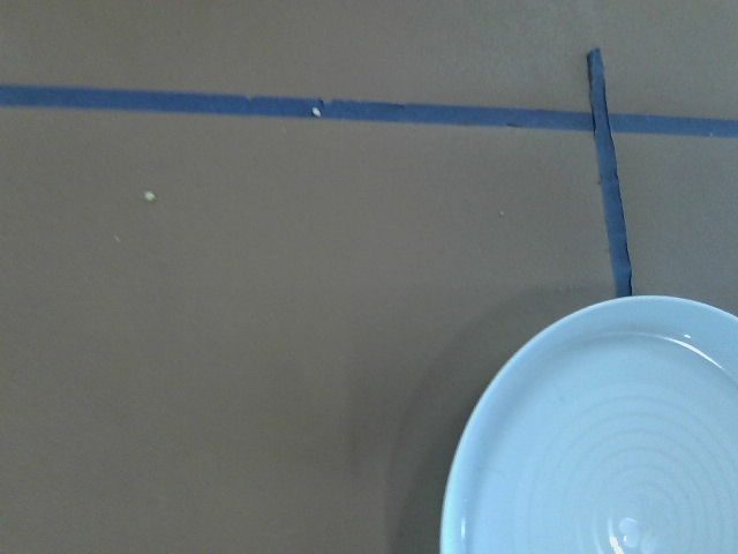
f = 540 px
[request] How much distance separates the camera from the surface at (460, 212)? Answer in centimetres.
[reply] 24.1
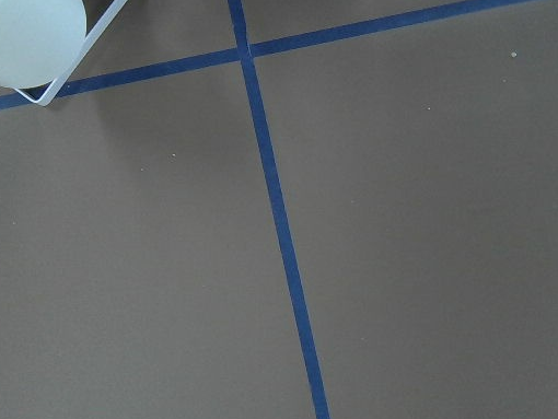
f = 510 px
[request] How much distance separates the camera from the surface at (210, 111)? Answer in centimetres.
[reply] 37.8
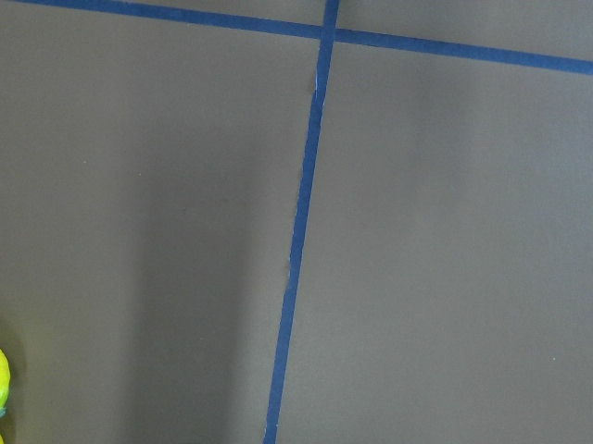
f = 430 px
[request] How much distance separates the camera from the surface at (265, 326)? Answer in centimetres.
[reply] 34.6
